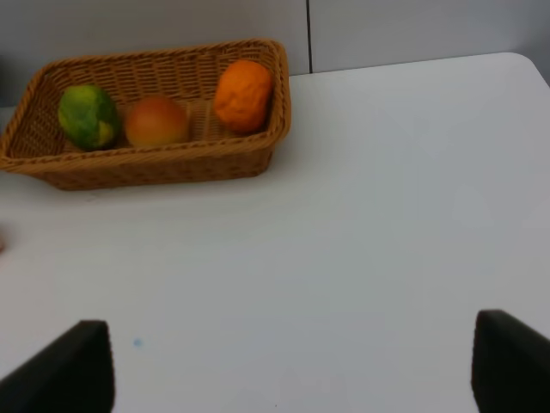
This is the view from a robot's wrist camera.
Question: distance left right from fingers to the tan basket near (172, 165), in m? Just the number. Count left as positive.
Answer: 0.104

Question: how far do the fingers have to go forward to get to the tan basket near (172, 165)
[m] Just the number.
Answer: 0.395

